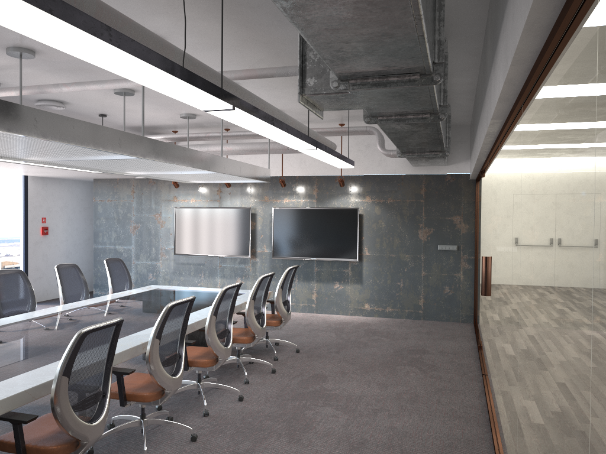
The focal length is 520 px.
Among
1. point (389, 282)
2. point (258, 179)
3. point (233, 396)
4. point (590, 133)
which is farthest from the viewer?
point (389, 282)

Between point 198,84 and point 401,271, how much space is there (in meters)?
6.98

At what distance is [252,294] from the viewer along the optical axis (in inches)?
223

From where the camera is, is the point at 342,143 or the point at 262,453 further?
the point at 342,143

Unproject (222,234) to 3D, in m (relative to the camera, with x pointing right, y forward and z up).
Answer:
(-1.54, 10.03, -0.15)

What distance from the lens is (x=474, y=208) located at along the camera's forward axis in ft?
29.0

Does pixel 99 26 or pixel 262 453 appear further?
pixel 262 453

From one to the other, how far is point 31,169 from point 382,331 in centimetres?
643

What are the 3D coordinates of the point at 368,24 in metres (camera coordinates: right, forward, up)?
(0.30, 2.41, 0.93)

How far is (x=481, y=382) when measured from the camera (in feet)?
18.8

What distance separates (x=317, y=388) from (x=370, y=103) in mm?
3000

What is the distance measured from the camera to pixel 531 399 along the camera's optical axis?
2338 mm

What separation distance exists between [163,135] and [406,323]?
525cm

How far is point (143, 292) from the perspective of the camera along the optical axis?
709cm

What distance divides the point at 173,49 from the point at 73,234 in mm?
9361

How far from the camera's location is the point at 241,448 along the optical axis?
4.04 metres

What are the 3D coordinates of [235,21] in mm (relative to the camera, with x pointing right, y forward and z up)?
(-543, 4207, 1649)

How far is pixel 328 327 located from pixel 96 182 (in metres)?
5.91

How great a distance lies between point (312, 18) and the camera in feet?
7.65

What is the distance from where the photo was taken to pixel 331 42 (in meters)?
2.65

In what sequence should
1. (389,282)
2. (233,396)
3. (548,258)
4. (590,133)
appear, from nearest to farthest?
(590,133) < (548,258) < (233,396) < (389,282)

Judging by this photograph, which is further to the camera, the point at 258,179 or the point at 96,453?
the point at 258,179

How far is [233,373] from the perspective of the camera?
19.5ft
